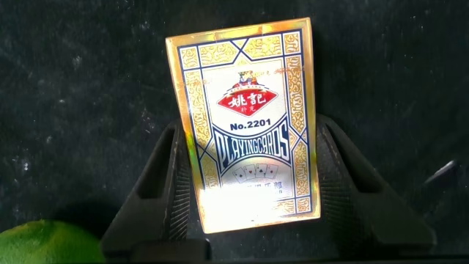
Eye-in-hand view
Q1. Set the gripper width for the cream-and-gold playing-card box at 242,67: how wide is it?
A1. Something like 6.2 centimetres.

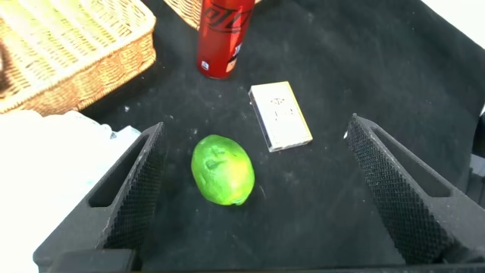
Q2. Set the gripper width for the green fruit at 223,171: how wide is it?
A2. Something like 6.5 centimetres.

